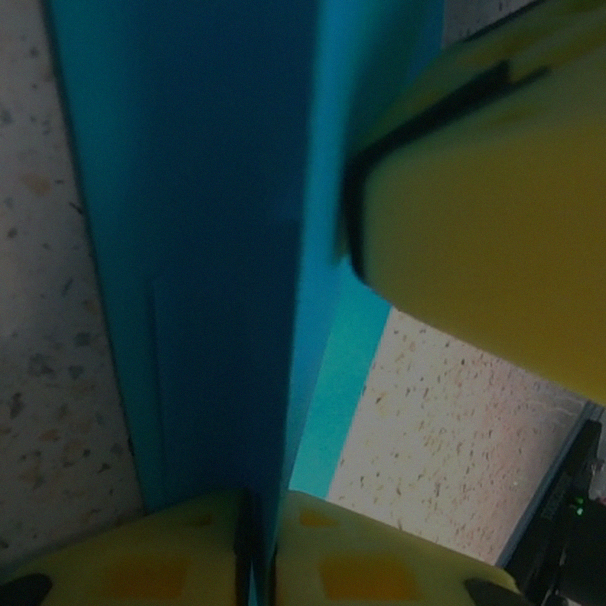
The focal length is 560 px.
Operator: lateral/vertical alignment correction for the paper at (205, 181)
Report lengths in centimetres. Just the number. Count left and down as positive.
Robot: 0.6, -5.7
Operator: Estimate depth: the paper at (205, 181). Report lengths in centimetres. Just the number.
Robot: 6.4
